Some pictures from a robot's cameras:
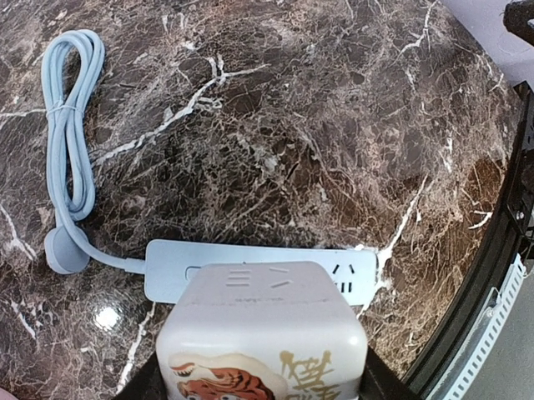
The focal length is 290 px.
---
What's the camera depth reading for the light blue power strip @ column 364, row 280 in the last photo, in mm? 208 millimeters
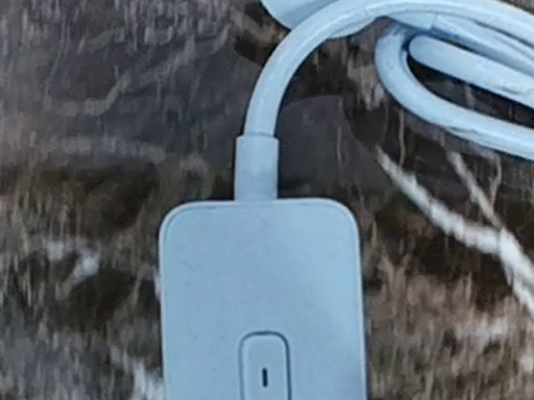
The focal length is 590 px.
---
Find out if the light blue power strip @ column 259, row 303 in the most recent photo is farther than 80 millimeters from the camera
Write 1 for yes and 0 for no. 1
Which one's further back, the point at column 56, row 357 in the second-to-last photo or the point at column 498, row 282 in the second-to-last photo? The point at column 498, row 282 in the second-to-last photo
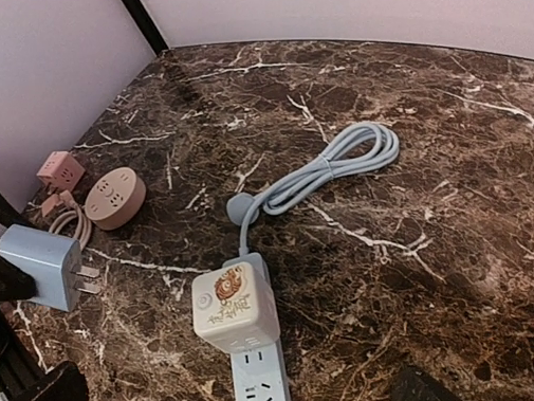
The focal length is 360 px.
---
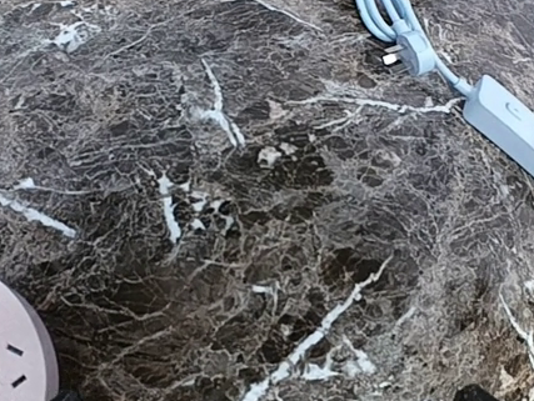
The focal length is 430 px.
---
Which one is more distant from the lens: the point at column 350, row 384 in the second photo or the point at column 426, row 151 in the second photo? The point at column 426, row 151 in the second photo
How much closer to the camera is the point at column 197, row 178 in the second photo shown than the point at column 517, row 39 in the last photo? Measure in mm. 277 millimeters
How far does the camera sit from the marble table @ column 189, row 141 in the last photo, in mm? 251 millimeters
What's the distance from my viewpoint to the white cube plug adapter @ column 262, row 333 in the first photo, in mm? 64 millimeters
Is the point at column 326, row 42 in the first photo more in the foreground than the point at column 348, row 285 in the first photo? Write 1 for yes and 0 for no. 0
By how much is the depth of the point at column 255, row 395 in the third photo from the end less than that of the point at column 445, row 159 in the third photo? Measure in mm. 277 millimeters
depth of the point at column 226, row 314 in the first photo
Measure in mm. 71 millimeters
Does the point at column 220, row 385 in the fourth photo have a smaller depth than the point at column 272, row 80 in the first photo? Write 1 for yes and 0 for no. 1
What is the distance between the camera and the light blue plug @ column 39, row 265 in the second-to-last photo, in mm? 156 millimeters
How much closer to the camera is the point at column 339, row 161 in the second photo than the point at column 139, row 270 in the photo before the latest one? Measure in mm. 276 millimeters
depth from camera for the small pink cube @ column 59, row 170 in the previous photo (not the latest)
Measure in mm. 576 millimeters
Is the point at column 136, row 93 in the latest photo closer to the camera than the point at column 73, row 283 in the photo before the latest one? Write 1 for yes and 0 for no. 0
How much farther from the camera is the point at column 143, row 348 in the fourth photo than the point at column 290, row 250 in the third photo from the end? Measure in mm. 75 millimeters
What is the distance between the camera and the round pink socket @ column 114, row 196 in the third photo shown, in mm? 501 millimeters
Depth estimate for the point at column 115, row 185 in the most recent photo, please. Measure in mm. 228 millimeters
